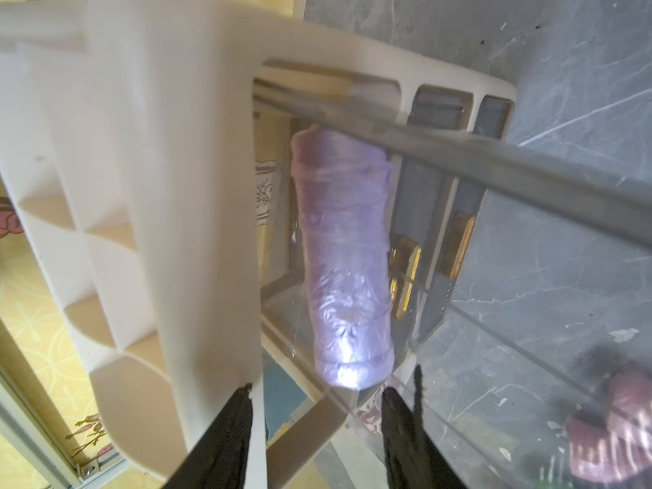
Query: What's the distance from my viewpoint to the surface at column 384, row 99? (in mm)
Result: approximately 105 mm
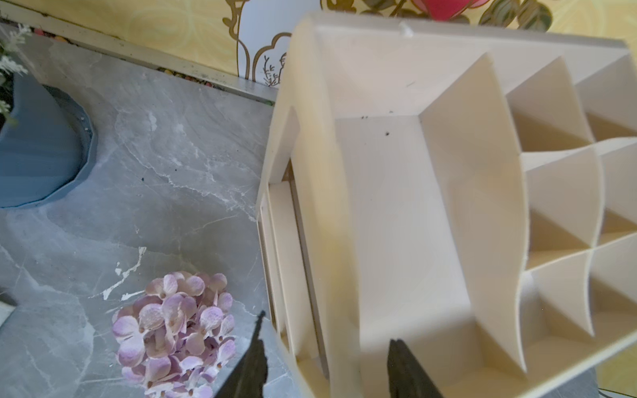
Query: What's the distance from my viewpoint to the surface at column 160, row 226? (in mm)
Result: approximately 320 mm
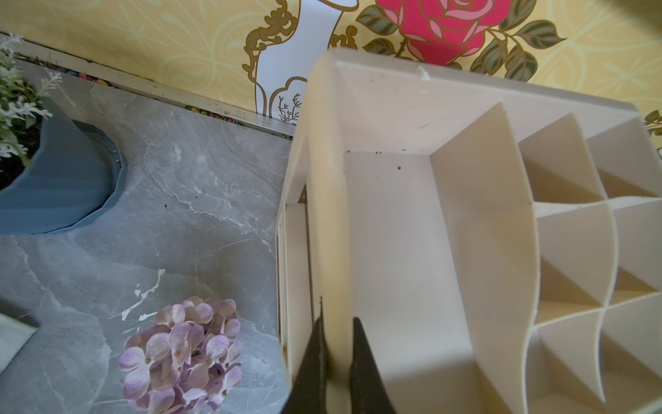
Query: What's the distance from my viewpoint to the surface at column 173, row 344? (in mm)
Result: approximately 191 mm
